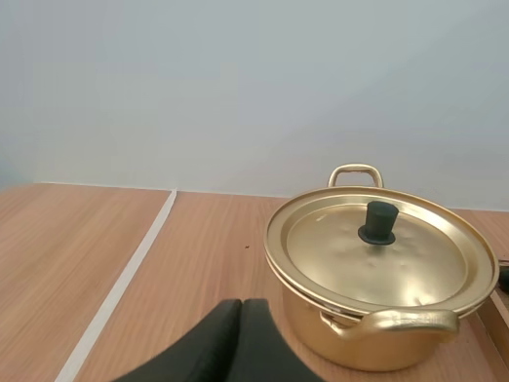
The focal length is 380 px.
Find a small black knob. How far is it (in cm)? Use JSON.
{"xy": [381, 214], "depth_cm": 27.3}
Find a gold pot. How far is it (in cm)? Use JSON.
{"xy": [381, 270], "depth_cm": 26.0}
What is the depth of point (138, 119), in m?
0.452
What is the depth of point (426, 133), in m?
0.454
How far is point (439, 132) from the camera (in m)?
0.453
